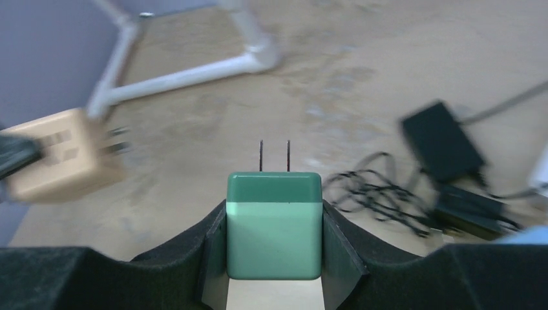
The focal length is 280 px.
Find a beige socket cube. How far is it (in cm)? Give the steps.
Position in the image: (79, 168)
Edge pixels: (47, 116), (72, 200)
Apparent size = sqrt((72 - 47)^2 + (200 - 116)^2) = 88 px
Actual size ≈ 6.5 cm
Distance from the camera = focal length * actual size / apparent size = 280 * 6.5 / 88 = 20.7 cm
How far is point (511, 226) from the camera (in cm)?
20.6
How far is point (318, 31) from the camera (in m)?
0.417
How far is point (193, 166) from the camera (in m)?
0.407
